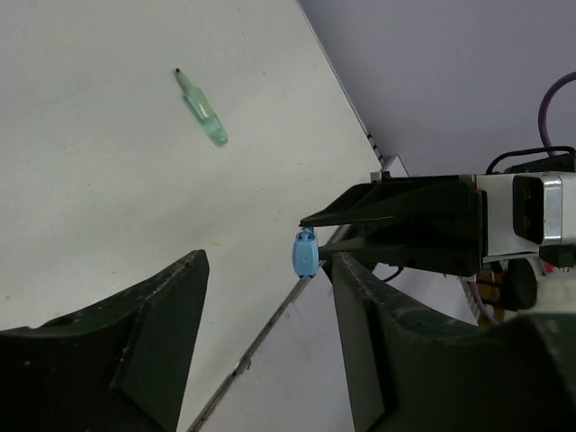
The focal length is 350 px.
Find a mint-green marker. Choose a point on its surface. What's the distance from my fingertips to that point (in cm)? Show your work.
Where the fingertips would meet: at (268, 259), depth: about 14.9 cm
Mint-green marker: at (194, 96), depth: about 48.1 cm
Ahead = object depth - fingertip depth = 48.1 - 14.9 = 33.2 cm
Right of the fingertips: about -11.3 cm
Down from the fingertips: about -18.4 cm
Total distance = sqrt(ahead^2 + right^2 + down^2) = sqrt(33.2^2 + (-11.3)^2 + (-18.4)^2) = 39.6 cm
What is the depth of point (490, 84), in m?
0.651
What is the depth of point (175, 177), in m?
0.456
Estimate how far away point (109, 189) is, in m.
0.398
